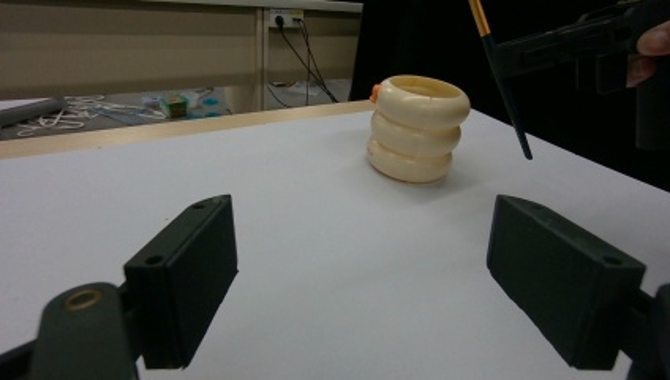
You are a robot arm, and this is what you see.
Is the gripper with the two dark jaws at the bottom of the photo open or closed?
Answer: The gripper is open, with a wide gap between its jaws.
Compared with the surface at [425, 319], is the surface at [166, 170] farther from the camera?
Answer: yep
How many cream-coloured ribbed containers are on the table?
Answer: Just one
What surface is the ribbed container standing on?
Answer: A white tabletop
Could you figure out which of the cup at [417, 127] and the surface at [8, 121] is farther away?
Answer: the surface at [8, 121]
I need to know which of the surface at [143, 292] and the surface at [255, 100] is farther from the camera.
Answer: the surface at [255, 100]
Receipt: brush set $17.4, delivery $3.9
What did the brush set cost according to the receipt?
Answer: $17.4
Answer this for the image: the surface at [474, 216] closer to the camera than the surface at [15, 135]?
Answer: yep
